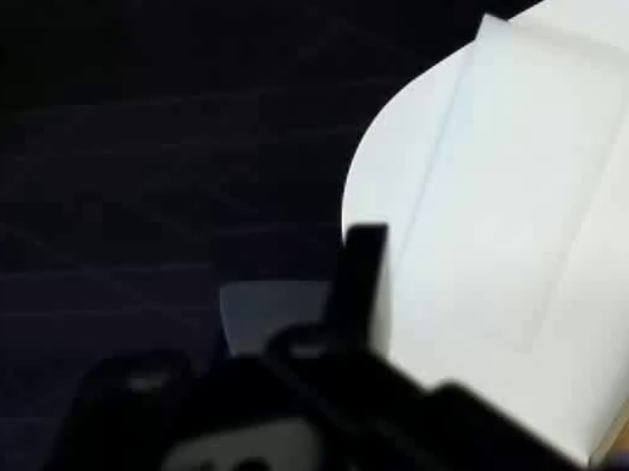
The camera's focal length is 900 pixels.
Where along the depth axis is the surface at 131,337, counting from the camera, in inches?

It's roughly 71.9 in from the lens.

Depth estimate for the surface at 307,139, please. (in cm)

154.7 cm from the camera.

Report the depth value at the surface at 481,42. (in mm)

It's 615 mm away.

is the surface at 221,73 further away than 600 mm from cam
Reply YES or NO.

YES.

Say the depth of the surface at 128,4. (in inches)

I'd estimate 62.6 in.

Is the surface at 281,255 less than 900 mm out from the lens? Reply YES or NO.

NO.

